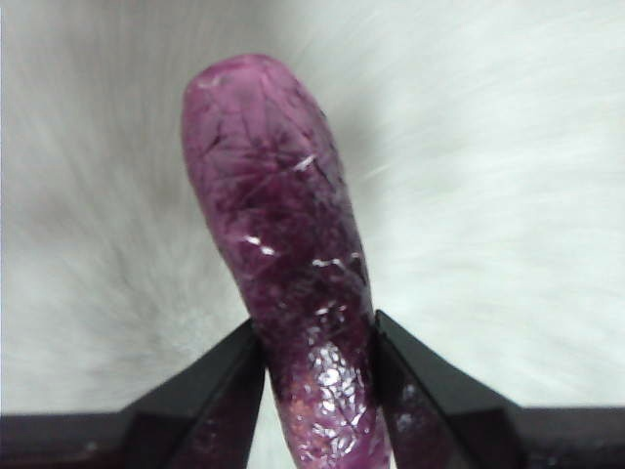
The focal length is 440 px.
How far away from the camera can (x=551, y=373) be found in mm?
232

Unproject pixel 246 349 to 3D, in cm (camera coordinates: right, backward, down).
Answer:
(-1.7, -10.5, 2.7)

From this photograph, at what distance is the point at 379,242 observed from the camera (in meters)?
0.202

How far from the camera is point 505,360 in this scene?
224 millimetres

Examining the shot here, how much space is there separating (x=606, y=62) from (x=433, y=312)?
0.157m

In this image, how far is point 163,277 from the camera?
0.178 metres

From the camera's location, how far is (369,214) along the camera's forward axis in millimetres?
200

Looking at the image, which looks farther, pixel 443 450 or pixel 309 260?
pixel 309 260

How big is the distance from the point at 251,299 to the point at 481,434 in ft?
0.186

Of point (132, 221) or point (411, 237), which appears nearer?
point (132, 221)

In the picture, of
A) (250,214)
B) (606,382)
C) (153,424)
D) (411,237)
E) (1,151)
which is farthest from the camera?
(606,382)

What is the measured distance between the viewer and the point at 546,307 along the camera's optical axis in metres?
0.229

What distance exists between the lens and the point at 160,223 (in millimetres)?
176

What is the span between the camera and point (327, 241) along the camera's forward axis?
0.098 m

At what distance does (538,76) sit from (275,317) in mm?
190

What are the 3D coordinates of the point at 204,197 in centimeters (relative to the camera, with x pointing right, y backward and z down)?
(-2.5, -9.6, -0.8)

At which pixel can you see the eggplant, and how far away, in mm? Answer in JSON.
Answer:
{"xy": [294, 284], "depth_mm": 99}

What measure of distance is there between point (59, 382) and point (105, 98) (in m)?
0.110
